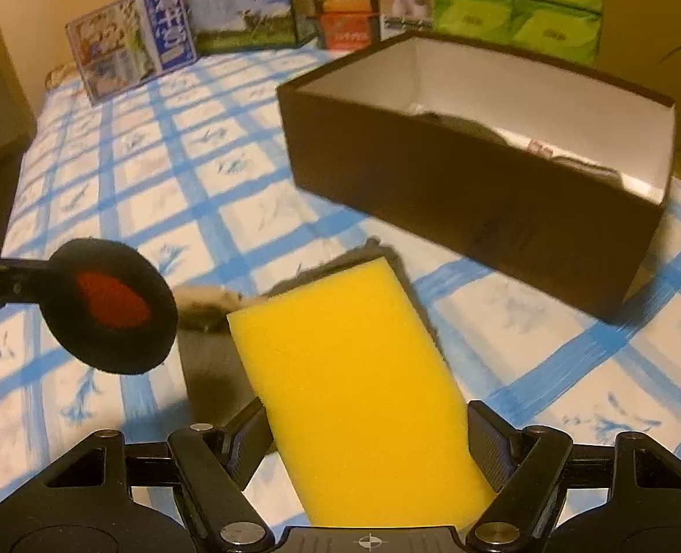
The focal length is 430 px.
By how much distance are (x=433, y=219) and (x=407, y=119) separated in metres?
0.09

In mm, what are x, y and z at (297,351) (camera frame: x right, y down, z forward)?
(-14, 24, 140)

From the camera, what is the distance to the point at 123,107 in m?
0.79

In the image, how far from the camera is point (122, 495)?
61 millimetres

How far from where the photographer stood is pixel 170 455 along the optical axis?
0.276 ft

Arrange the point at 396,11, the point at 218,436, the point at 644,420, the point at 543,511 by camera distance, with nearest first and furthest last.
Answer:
the point at 543,511 < the point at 218,436 < the point at 644,420 < the point at 396,11

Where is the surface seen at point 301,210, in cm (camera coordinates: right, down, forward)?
(-4.0, -6.7, 43.7)

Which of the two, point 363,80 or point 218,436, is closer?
point 218,436

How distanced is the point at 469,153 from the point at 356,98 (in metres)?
0.23

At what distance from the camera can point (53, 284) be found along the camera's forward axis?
0.607 feet

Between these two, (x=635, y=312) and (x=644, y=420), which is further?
(x=635, y=312)

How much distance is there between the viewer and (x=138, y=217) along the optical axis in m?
0.47

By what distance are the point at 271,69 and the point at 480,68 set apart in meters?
0.46

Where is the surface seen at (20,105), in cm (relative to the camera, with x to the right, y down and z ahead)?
(-134.5, -73.0, 134.9)

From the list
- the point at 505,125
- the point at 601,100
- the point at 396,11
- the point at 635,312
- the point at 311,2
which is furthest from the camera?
the point at 311,2

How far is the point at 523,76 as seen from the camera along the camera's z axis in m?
0.45

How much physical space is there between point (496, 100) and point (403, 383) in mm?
475

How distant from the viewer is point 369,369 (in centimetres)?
13.6

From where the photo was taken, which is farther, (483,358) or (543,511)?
(483,358)

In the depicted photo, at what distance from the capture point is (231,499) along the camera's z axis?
66 millimetres

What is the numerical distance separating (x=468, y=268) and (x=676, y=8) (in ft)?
1.33

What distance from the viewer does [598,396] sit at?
255 mm

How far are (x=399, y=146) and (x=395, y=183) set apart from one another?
0.04m
